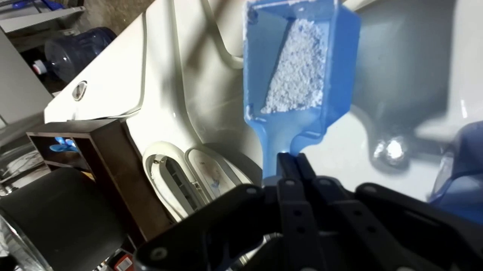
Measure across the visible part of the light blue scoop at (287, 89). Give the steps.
Real size ≈ 6.6 cm
Edge pixels: (243, 89), (352, 89)
Size in pixels = 352 - 243 = 109 px
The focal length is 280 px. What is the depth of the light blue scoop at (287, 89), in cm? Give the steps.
Depth = focal length × real size / size in pixels = 280 × 6.6 / 109 = 17.0 cm
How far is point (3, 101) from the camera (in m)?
1.288
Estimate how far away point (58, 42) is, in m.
1.482
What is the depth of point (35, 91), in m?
1.387
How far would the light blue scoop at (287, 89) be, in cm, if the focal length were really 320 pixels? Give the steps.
Depth = focal length × real size / size in pixels = 320 × 6.6 / 109 = 19.4 cm
